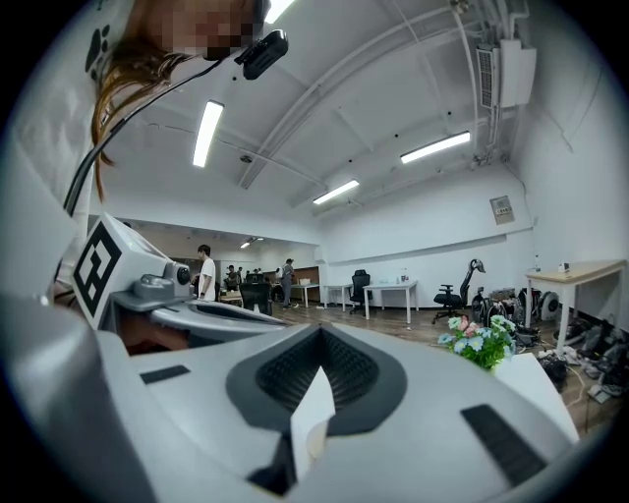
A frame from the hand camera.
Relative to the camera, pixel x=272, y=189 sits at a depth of 13 feet.
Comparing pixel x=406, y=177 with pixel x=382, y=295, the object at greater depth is pixel x=382, y=295.
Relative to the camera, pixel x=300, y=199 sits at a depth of 14 feet.
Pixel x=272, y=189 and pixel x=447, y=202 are 15 feet apart.
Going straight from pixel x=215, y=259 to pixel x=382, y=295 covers 20 feet.
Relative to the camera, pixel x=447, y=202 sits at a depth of 9 feet.
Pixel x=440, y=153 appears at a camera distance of 8 feet.
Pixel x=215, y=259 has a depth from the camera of 17 feet.
